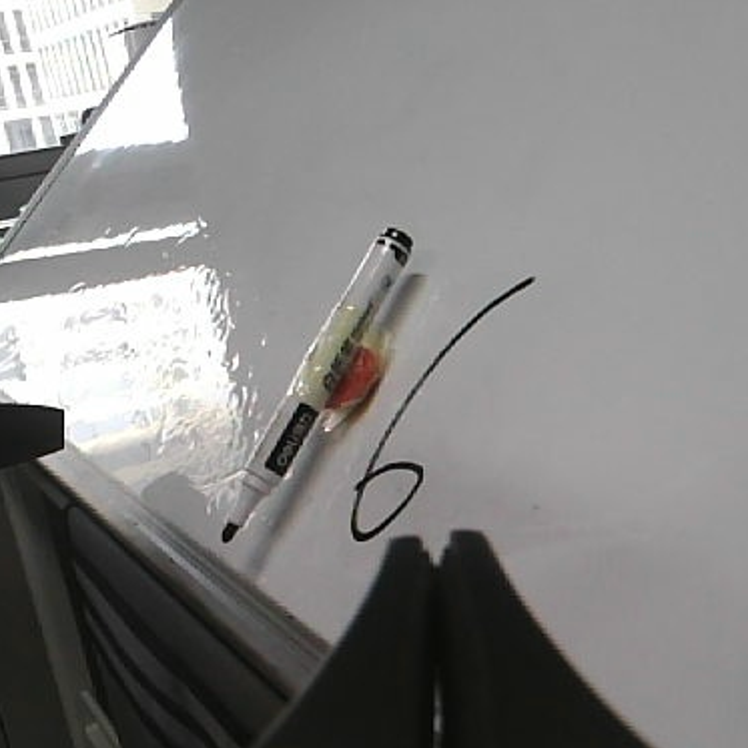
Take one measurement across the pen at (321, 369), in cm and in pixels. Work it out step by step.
True size ≈ 13.9 cm
Endpoints: (223, 538), (402, 231)
Apparent size = √((402 − 223)² + (538 − 231)²) = 355 px
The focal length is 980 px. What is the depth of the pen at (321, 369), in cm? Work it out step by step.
Depth = focal length × true size / apparent size = 980 × 13.9 / 355 = 38.4 cm
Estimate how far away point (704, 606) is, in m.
0.241
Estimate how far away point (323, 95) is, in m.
0.587
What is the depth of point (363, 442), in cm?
37.1
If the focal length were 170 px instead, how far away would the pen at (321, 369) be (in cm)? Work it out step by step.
Depth = focal length × true size / apparent size = 170 × 13.9 / 355 = 6.7 cm
